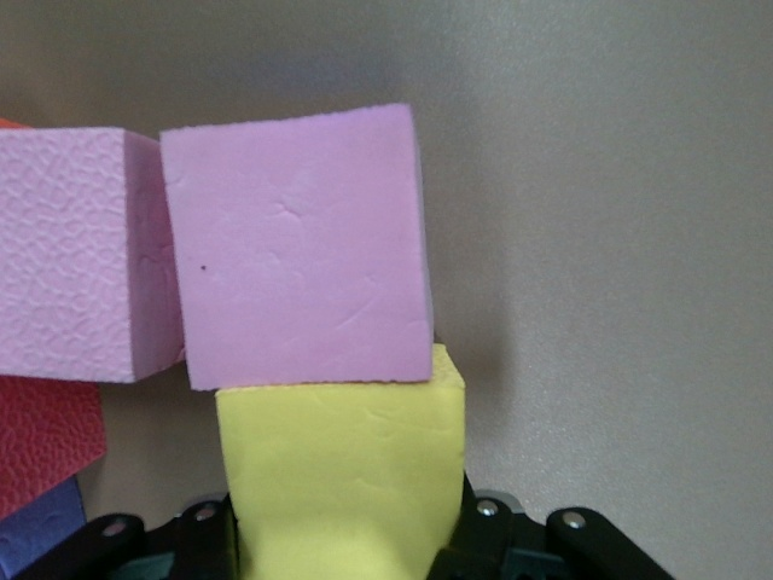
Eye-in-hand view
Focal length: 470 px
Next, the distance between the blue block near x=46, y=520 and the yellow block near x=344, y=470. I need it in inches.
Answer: 5.4 inches or so.
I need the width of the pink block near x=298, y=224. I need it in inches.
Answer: I'd say 2.3 inches.
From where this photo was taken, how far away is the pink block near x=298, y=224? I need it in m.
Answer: It's roughly 0.107 metres from the lens.
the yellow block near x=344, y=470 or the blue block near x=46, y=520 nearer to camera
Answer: It looks like the yellow block is nearer.
